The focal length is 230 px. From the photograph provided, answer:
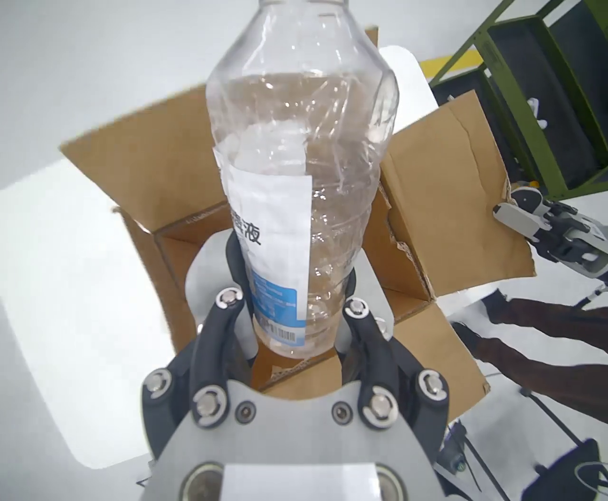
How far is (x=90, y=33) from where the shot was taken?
3.249ft

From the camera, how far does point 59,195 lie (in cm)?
41.4

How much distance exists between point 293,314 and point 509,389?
174.9cm

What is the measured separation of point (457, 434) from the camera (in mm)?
767

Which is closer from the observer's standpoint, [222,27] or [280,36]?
[280,36]

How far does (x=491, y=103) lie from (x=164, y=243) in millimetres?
1543

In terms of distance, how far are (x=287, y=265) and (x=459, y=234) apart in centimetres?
29.3

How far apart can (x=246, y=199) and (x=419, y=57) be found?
1.643m

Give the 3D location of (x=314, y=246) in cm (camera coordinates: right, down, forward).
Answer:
(0.7, -0.2, 8.2)

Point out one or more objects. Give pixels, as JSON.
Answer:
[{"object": "open cardboard box", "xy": [141, 161]}, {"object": "clear plastic bottle", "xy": [300, 189]}]

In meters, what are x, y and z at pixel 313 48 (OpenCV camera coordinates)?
(0.005, -0.055, 0.058)

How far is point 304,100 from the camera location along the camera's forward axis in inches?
2.34

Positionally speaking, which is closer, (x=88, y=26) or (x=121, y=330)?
(x=121, y=330)

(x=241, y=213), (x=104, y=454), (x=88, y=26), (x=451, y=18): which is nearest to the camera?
(x=241, y=213)

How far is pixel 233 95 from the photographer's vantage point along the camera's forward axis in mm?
61

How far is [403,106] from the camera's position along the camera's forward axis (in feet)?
1.582

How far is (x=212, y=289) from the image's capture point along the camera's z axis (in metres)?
0.102

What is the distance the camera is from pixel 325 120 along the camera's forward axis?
0.202ft
